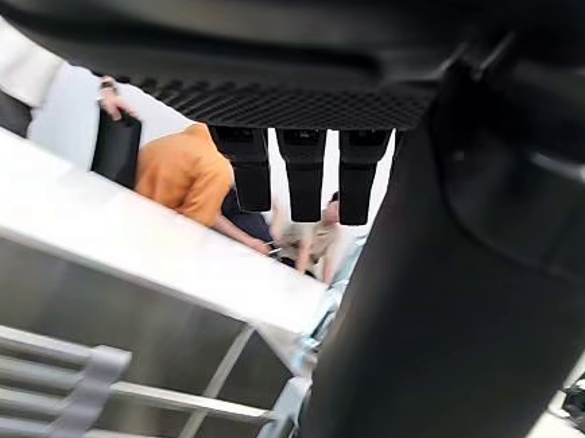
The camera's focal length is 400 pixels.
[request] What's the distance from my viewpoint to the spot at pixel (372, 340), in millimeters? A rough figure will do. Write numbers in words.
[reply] fifty-eight millimetres
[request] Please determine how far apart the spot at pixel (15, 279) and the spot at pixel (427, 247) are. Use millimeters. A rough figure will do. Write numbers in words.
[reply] three hundred thirty-two millimetres
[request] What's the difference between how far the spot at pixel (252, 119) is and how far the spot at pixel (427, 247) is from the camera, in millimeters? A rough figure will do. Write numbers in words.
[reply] thirty-eight millimetres
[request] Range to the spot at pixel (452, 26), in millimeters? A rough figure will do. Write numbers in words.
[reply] forty-four millimetres
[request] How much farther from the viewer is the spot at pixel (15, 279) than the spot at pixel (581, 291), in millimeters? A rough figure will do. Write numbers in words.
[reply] two hundred fifty-six millimetres
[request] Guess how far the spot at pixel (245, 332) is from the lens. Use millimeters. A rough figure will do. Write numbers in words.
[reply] four hundred two millimetres
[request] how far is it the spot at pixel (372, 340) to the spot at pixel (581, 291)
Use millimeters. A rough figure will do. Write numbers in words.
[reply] twenty-eight millimetres
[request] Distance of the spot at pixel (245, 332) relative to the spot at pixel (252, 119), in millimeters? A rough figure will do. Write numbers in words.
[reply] three hundred forty-two millimetres
